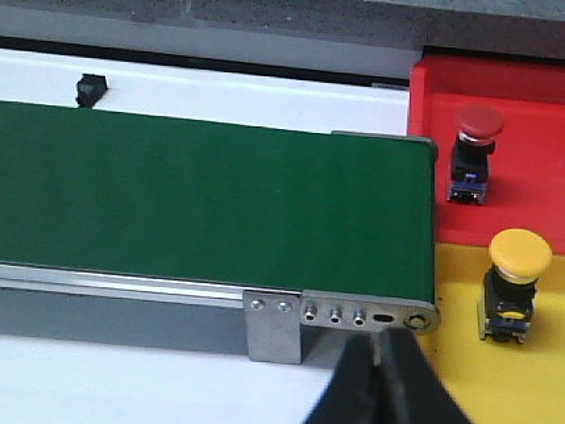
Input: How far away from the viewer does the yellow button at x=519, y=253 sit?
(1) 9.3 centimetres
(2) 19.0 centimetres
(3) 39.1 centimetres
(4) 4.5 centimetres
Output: 3
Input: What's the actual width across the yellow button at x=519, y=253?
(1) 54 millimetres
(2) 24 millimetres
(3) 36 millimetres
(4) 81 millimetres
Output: 3
